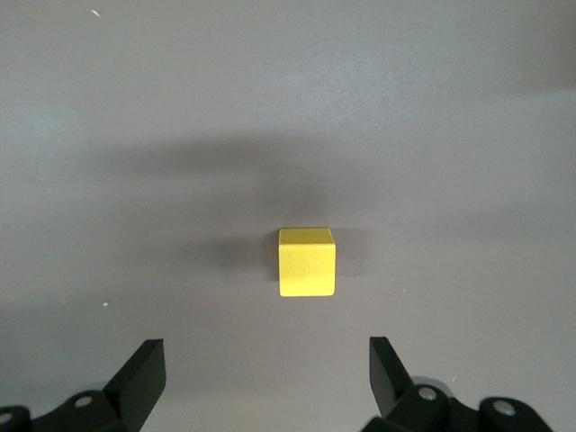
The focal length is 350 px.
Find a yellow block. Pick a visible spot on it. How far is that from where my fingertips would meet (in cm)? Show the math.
Where the fingertips would meet: pixel (267, 344), depth: about 16.4 cm
Yellow block: pixel (307, 249), depth: about 30.9 cm
Forward = object depth - fingertip depth = 30.9 - 16.4 = 14.5 cm
Right of the fingertips: about 2.6 cm
Down from the fingertips: about -3.1 cm
Total distance = sqrt(forward^2 + right^2 + down^2) = sqrt(14.5^2 + 2.6^2 + (-3.1)^2) = 15.1 cm
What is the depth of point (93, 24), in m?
0.297
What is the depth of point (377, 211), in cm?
34.5
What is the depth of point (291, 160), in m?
0.331
